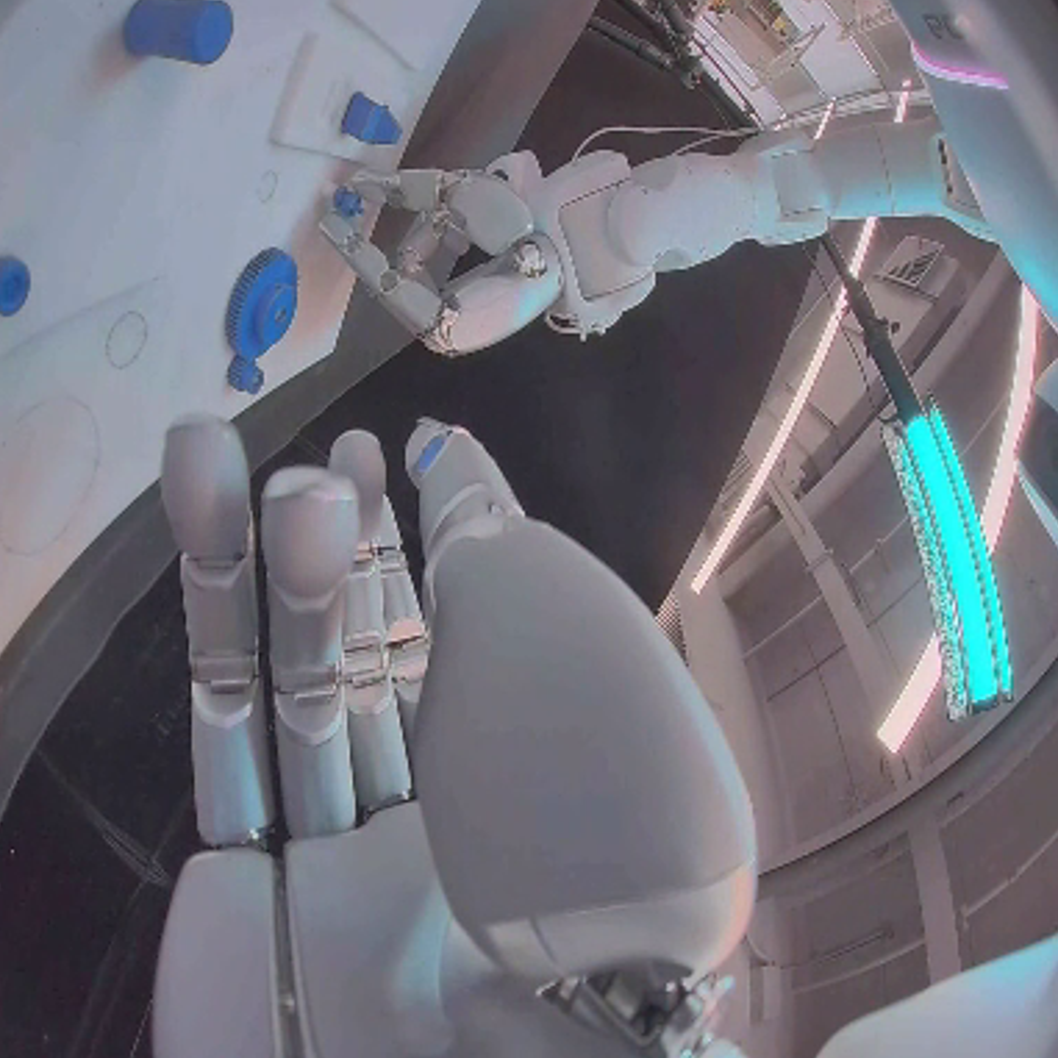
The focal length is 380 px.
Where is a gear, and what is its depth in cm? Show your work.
Location: (259, 309)
Endpoints: (261, 254), (261, 356)
Size in pixels = 356 - 254 = 102 px
Real size ~ 5.6 cm
Distance = focal length * real size / size in pixels = 380 * 5.6 / 102 = 20.9 cm
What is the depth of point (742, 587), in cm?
264.8
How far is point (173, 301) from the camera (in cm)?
13.4
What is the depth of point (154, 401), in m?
0.156
